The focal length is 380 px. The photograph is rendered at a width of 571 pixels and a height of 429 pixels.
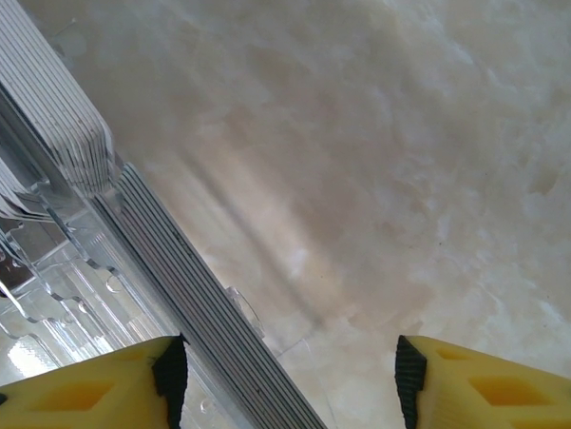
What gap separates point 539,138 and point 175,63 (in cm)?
20.1

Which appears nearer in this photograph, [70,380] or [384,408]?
[70,380]

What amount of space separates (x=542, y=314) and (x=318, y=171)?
0.501ft

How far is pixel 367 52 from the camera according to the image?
19.5 cm

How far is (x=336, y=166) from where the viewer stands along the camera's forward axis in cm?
19.6

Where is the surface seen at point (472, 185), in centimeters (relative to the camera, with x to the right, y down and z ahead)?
(10.3, -1.6, 20.3)

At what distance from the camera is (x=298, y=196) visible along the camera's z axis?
0.641ft

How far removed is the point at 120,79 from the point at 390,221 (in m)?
0.157

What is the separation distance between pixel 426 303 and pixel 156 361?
16.6 centimetres

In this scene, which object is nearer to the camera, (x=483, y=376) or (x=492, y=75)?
(x=483, y=376)

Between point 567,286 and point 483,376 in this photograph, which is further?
point 567,286

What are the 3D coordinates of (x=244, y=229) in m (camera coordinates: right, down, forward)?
(-0.021, 0.008, 0.194)

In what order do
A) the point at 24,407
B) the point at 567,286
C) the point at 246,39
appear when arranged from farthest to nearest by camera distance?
the point at 567,286
the point at 246,39
the point at 24,407

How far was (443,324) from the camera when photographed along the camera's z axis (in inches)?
8.10

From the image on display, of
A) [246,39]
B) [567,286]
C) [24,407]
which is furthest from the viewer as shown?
[567,286]

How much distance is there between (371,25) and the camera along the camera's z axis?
0.637 ft

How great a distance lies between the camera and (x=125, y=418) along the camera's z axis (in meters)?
0.062

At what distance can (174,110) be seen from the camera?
188 mm

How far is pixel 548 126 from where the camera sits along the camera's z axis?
0.205 meters

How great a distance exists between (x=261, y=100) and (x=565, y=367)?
0.230 metres

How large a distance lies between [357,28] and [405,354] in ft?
0.554

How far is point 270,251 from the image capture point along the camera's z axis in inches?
7.71

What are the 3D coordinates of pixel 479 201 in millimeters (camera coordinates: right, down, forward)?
(107, -7, 204)
